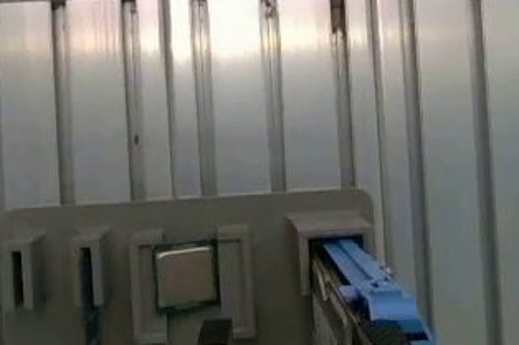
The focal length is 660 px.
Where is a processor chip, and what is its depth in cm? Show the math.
Position in the image: (179, 274)
Edges: (184, 246), (188, 309)
Size in the image = √((188 - 184)² + (309 - 246)²) = 63 px
True size ≈ 3.4 cm
Distance from the camera = focal length · true size / size in the image = 660 · 3.4 / 63 = 35.6 cm
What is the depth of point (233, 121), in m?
0.376
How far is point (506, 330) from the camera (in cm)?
37.9
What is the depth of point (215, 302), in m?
0.359
